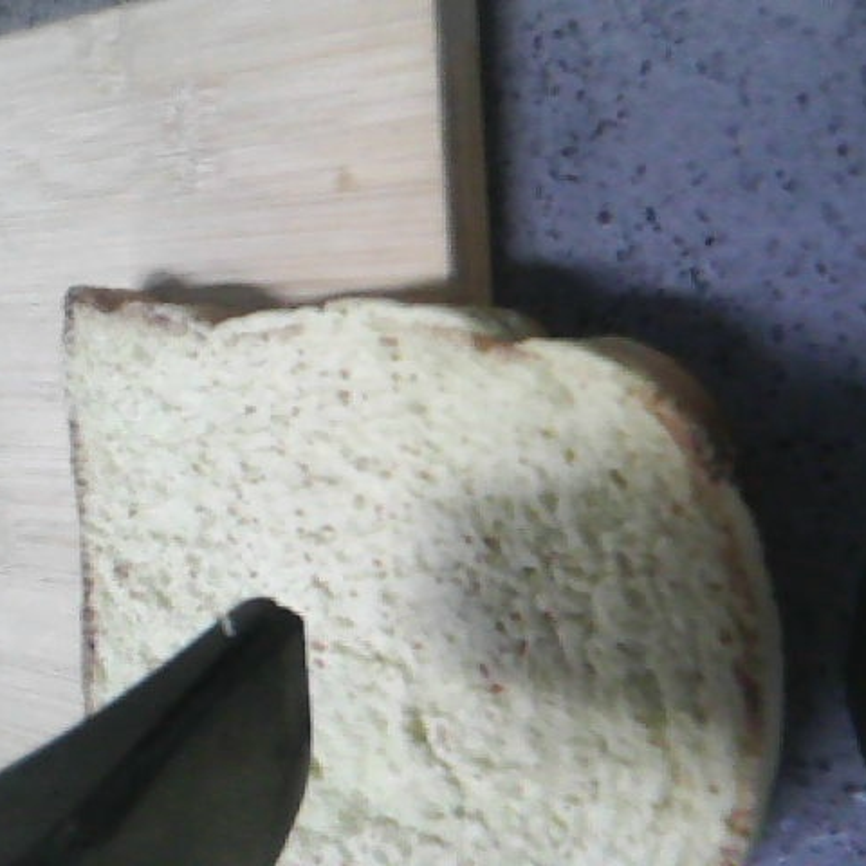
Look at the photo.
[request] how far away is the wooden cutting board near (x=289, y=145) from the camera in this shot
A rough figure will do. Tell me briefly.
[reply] Around 178 mm.
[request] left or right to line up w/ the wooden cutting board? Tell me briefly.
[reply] I'd say left.
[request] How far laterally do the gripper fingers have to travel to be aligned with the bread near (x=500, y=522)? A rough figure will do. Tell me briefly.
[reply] 12 mm left, approximately.
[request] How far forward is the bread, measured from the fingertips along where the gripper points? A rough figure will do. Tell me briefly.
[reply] Roughly 34 mm ahead of the tips.
